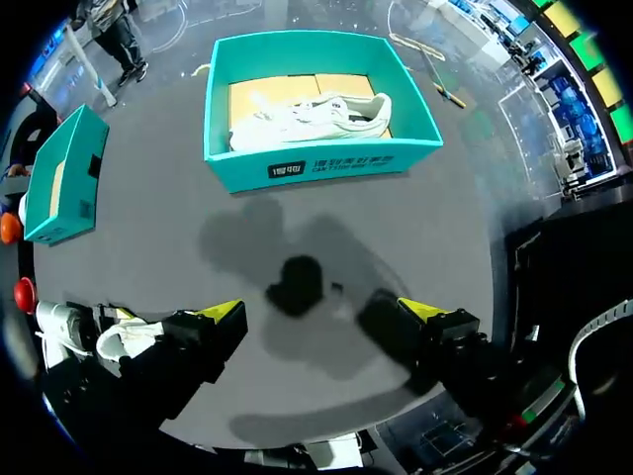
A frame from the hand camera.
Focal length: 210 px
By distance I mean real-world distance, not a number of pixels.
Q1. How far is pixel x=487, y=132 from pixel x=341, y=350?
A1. approx. 2.672m

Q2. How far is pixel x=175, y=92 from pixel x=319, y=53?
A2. approx. 0.377m

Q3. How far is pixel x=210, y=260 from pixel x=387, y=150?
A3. approx. 0.352m

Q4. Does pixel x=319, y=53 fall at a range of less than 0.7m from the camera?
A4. yep

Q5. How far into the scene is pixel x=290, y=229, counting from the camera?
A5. approx. 0.371m

